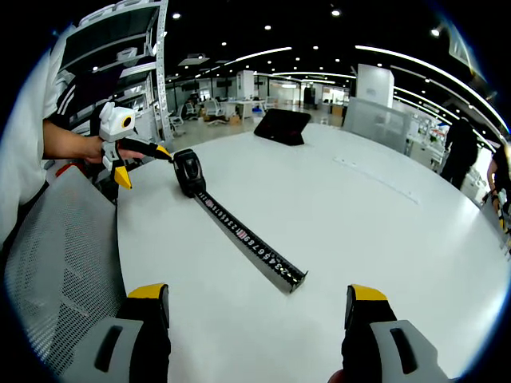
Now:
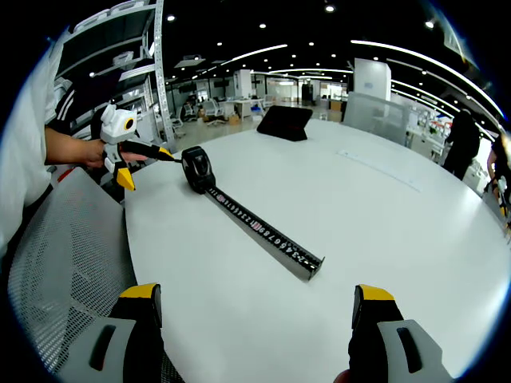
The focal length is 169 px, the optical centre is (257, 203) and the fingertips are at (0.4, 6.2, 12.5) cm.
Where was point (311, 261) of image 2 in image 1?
[294, 274]
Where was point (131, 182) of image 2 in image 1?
[127, 180]
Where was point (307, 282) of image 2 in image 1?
[289, 295]
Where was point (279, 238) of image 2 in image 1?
[263, 249]
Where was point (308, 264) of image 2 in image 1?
[291, 277]
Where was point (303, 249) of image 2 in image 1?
[286, 261]
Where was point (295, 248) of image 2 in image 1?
[278, 260]
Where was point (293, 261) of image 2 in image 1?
[275, 273]
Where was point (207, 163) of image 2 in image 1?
[197, 166]
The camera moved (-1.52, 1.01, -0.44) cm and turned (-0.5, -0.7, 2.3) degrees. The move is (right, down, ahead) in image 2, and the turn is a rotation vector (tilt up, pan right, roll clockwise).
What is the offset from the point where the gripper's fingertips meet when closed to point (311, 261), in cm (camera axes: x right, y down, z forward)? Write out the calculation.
Same point in image 1: (294, 274)
Lens distortion: too large to triangulate
Estimated depth ≈ 17.5 cm
Right of the camera ≈ 6.0 cm
Down from the camera ≈ 6.5 cm
From the fingertips = (right, down, depth) − fingertips = (6.0, 6.5, 17.5) − (0.4, 6.2, 12.5) = (5.6, 0.3, 5.0) cm
Is that point where the fingertips would close? no
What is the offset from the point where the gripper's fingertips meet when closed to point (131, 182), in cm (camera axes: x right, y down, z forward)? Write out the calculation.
Same point in image 1: (127, 180)
Lens distortion: too large to triangulate
Estimated depth ≈ 22.3 cm
Right of the camera ≈ -21.0 cm
Down from the camera ≈ -3.5 cm
From the fingertips = (right, down, depth) − fingertips = (-21.0, -3.5, 22.3) − (0.4, 6.2, 12.5) = (-21.4, -9.7, 9.8) cm
Is that point where the fingertips would close? no
